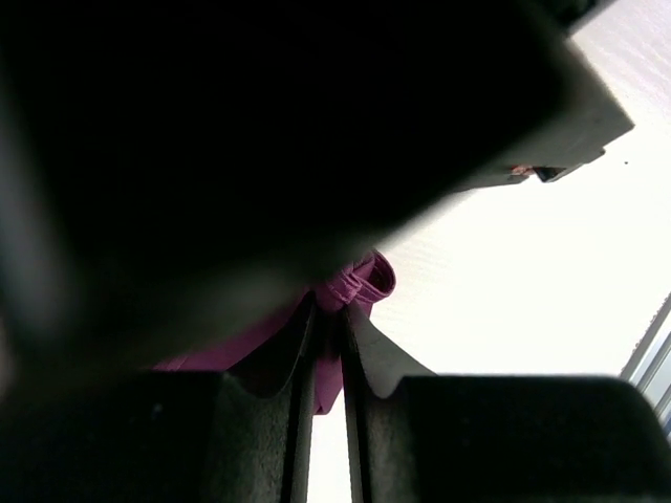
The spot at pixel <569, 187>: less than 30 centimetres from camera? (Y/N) Y
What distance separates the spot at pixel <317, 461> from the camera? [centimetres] 19.6 centimetres
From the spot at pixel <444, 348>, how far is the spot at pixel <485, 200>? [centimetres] 7.2 centimetres
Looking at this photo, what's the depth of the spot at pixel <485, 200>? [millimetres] 176 millimetres
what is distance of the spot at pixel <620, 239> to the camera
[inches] 8.2 inches
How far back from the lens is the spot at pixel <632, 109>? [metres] 0.183 metres
